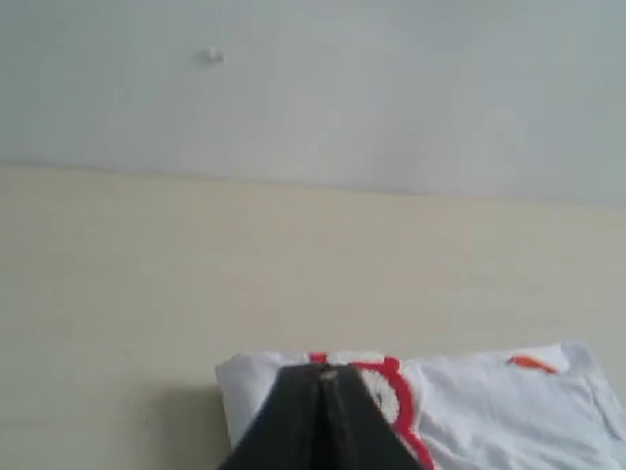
- camera to the spot at pixel [509, 455] distance pls
Use inches.
= 17.6
- Could you figure out which of the spot at pixel [172, 71] and the spot at pixel [441, 118] is farther away?
= spot at pixel [441, 118]
- Looking at this photo, what's the depth of the spot at pixel [91, 466], in inches?
= 15.7
- What is the depth separation between the spot at pixel [145, 55] and the spot at pixel [433, 176], the farther of the two, in inches?
= 6.6
- Quick one: depth of the spot at pixel [520, 325], in inches?
= 24.0
- Estimate how far the spot at pixel [441, 118] lies from the spot at pixel [509, 455] in the physical scene. Use inches.
= 14.1
- How far are the spot at pixel [145, 55] and the spot at pixel [172, 71] from each other, in inches?
= 1.0
